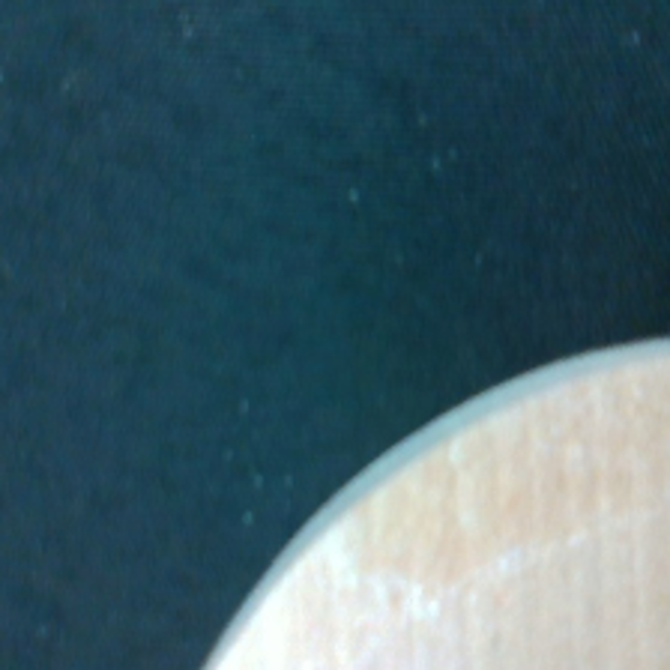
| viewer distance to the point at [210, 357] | 7.1 cm. |
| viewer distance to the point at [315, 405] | 7.1 cm. |
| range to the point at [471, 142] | 6.9 cm. |
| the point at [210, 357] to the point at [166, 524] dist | 1.2 cm. |
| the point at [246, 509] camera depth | 7.2 cm. |
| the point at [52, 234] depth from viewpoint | 7.1 cm. |
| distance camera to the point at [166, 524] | 7.2 cm. |
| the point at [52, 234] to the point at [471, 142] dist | 4.0 cm. |
